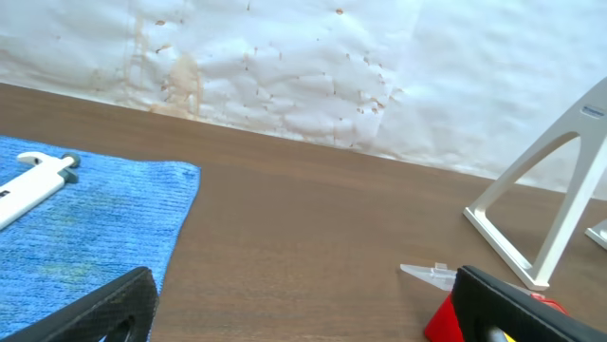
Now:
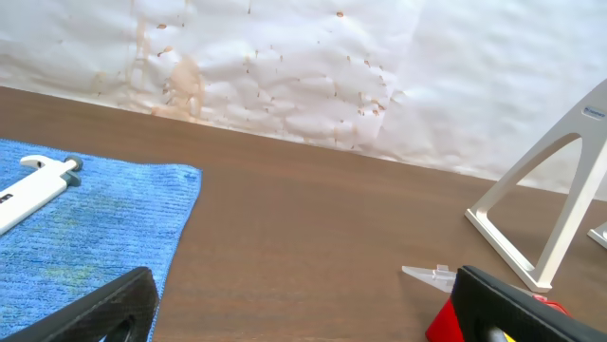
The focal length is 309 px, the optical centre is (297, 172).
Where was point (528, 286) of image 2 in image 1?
[526, 284]
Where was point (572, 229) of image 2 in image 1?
[570, 227]
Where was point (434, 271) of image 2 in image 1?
[433, 269]
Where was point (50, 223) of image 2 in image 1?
[48, 220]
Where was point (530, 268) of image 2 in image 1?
[528, 266]
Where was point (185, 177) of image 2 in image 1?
[183, 174]
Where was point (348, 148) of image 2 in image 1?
[347, 146]
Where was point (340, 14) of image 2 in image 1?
[339, 12]
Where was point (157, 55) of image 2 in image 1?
[156, 52]
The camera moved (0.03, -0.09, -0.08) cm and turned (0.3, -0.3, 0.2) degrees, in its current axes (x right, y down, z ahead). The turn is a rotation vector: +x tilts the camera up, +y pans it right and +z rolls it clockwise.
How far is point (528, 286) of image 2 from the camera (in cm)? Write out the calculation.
Match in image 1: (526, 284)
Lens distortion: small
Without the rotation = (526, 284) rotated by (-0.3, 0.3, -0.2) degrees = (529, 285)
Shift in x = 529 - 528 = 1 px, too small to triangulate
Estimated depth: about 40.7 cm
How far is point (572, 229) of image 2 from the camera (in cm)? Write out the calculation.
Match in image 1: (570, 227)
Lens distortion: small
Without the rotation = (570, 227) rotated by (-0.3, 0.3, -0.2) degrees = (573, 228)
Shift in x = 573 - 572 = 1 px, too small to triangulate
Estimated depth: about 38.1 cm
